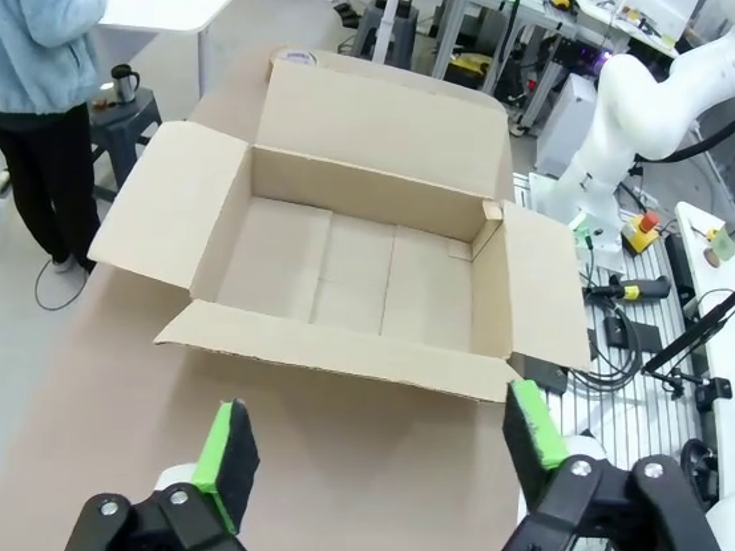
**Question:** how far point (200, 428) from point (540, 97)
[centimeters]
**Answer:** 234.3 centimeters

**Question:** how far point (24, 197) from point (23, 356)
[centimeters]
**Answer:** 52.6 centimeters

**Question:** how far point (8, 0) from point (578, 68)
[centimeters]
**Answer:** 247.4 centimeters

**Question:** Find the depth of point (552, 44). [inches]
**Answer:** 83.1 inches

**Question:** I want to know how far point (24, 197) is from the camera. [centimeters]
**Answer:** 117.4 centimeters

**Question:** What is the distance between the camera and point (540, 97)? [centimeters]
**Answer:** 226.7 centimeters

